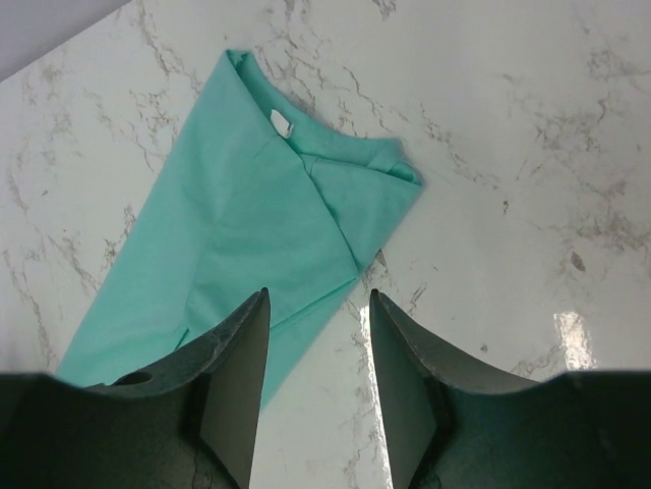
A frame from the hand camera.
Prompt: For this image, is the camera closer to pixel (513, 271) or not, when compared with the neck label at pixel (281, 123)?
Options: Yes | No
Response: Yes

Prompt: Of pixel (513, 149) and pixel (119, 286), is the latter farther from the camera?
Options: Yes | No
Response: Yes

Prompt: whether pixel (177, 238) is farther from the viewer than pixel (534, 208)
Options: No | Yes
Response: Yes

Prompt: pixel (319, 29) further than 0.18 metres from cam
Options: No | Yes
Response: Yes

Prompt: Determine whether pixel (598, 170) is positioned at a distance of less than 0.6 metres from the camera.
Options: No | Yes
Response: Yes

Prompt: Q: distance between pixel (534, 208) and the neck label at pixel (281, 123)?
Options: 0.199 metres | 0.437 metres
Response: 0.199 metres

